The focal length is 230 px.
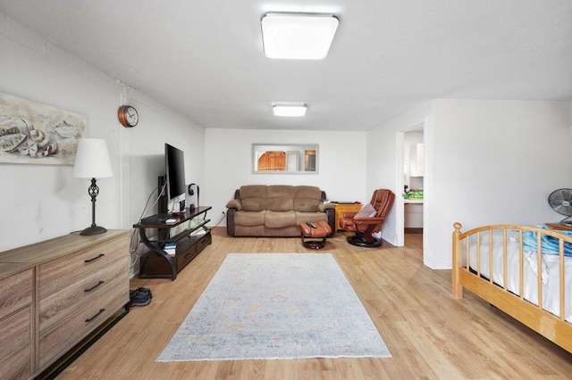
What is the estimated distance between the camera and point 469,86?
265 centimetres

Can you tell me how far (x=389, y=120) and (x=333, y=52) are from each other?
2.85m

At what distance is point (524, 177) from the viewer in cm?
319

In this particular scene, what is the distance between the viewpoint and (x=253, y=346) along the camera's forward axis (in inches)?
65.4

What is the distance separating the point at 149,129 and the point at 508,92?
4.58 m

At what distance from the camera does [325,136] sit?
219 inches

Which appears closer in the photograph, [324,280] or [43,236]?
[43,236]

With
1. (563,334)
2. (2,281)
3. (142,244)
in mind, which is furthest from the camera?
(142,244)

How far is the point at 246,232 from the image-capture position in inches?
181

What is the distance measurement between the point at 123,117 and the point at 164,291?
1.95 metres

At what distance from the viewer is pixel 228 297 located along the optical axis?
2.33m

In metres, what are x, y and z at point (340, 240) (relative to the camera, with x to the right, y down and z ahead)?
(1.05, 0.96, 4.48)

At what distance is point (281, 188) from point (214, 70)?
3.26 meters

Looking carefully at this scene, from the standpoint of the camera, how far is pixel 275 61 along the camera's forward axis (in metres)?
2.12

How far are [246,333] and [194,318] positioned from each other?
50 centimetres

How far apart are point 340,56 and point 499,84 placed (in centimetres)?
197

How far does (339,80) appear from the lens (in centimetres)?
256

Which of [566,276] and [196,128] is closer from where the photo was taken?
[566,276]

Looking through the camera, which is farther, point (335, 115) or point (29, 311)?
point (335, 115)

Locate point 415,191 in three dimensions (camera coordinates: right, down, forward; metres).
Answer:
(2.74, 0.03, 4.98)

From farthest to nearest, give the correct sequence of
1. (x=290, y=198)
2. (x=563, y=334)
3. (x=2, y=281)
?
(x=290, y=198) > (x=563, y=334) > (x=2, y=281)

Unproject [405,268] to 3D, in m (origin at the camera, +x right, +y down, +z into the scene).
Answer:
(1.59, 1.04, 3.14)

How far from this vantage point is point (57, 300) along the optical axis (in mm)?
1421
